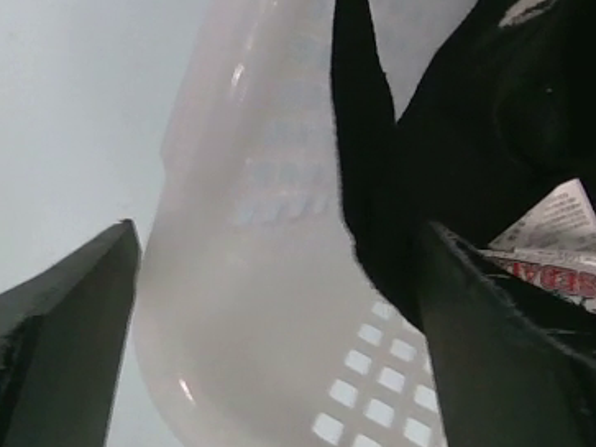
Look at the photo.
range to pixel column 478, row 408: 0.11 m
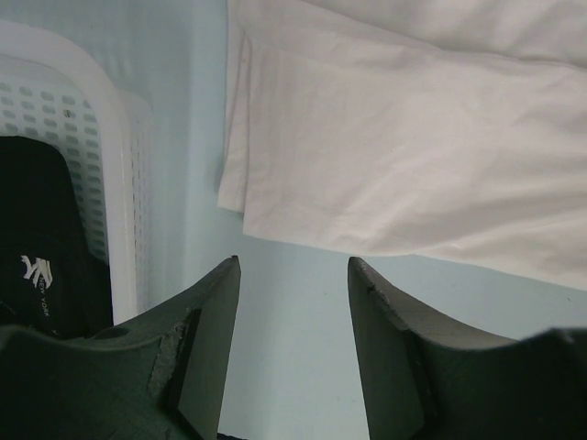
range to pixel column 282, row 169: 0.26 m
